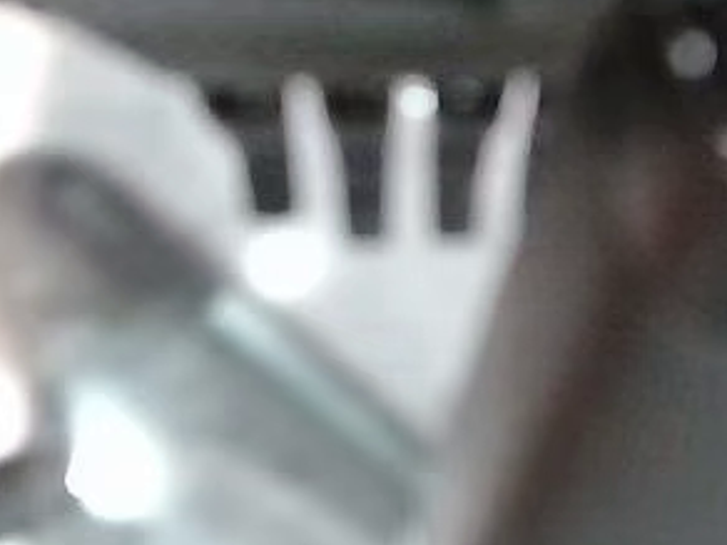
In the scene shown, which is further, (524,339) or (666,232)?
(524,339)

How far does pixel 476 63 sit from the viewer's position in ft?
0.299

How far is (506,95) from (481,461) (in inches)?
2.18

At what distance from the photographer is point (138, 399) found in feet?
1.010

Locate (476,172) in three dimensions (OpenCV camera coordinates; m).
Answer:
(0.020, -0.018, 0.134)

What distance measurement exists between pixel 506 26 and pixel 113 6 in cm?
4.2

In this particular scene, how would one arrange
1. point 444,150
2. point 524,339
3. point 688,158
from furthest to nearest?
point 444,150, point 524,339, point 688,158

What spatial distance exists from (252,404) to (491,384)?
244 mm

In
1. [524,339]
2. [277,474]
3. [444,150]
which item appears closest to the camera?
[524,339]

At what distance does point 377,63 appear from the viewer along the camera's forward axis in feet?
0.307

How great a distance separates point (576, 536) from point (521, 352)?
0.69 inches

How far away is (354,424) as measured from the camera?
309mm

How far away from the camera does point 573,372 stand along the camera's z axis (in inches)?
2.35

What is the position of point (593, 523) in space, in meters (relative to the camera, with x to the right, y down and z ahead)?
(0.020, 0.022, 0.065)

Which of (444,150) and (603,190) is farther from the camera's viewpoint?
(444,150)

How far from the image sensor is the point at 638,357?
5.3 centimetres

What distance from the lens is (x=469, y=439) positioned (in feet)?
0.267

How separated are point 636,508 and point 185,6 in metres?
0.066

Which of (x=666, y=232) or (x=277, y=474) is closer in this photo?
(x=666, y=232)

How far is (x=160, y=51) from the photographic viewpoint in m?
0.094

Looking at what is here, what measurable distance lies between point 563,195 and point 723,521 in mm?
30

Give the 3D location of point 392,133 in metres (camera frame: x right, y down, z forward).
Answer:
(0.005, -0.023, 0.128)

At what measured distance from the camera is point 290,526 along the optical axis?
0.300 m
